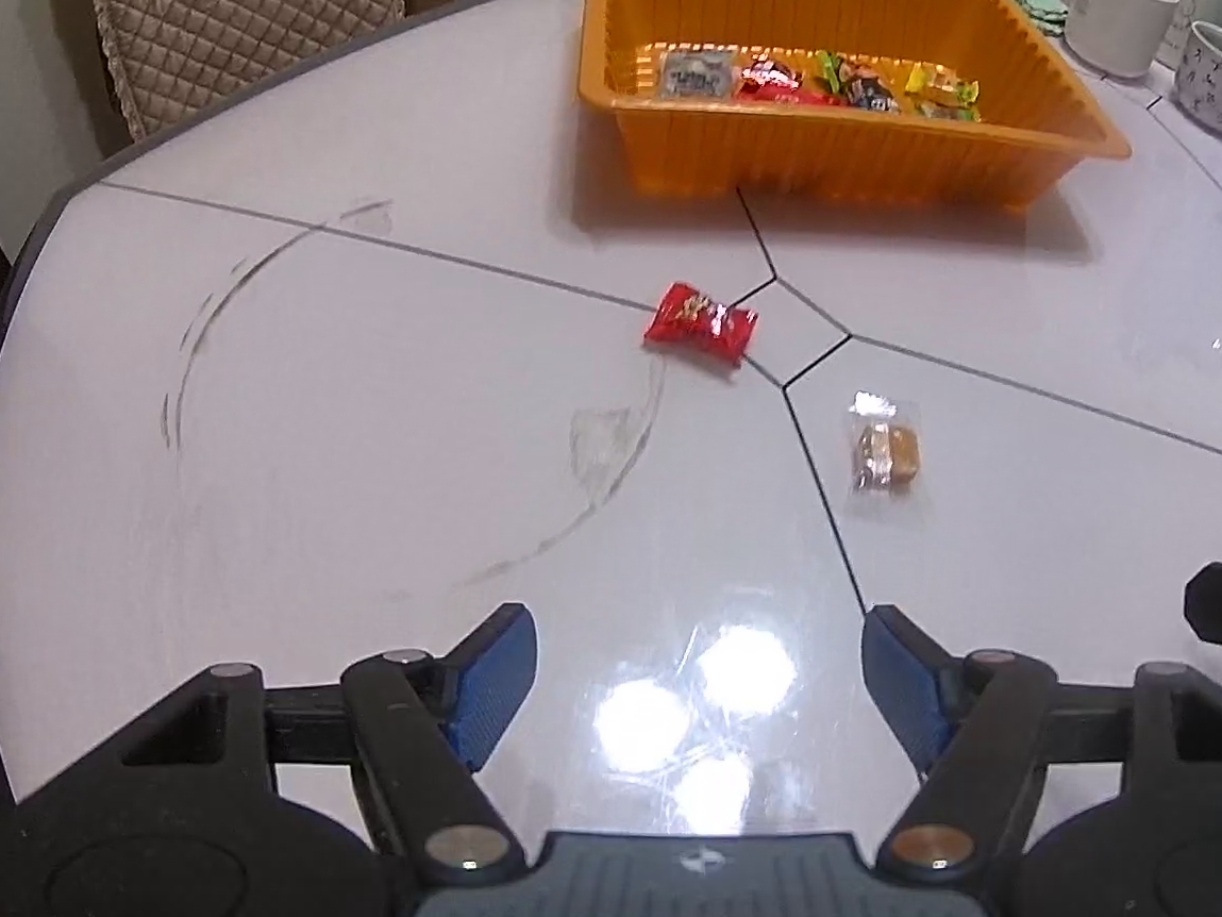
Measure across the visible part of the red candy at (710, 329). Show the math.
Real size ≈ 4.2 cm
Edge pixels: (656, 310), (749, 343)
Apparent size = √((749 − 656)² + (343 − 310)²) = 99 px
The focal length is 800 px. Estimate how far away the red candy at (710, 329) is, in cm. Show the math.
Depth = focal length × real size / apparent size = 800 × 4.2 / 99 = 33.9 cm
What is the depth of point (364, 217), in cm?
36.3
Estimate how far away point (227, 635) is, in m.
0.24
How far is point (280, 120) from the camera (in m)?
0.41
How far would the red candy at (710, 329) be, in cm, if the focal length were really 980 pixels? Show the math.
Depth = focal length × real size / apparent size = 980 × 4.2 / 99 = 41.6 cm
